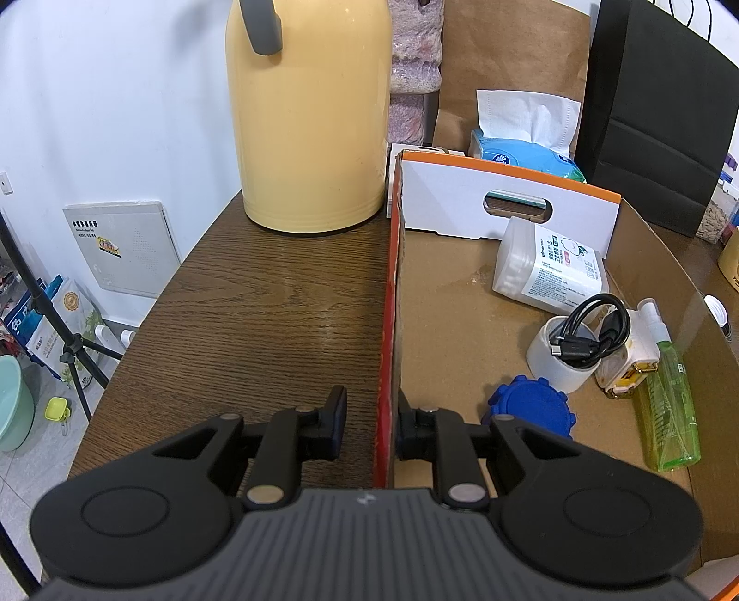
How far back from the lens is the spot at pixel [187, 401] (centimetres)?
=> 18.2
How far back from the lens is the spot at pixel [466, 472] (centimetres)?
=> 6.5
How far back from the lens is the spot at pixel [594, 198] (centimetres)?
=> 26.0
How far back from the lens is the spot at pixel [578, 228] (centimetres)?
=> 28.0
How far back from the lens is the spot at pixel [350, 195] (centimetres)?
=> 27.9
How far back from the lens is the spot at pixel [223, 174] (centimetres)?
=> 60.1
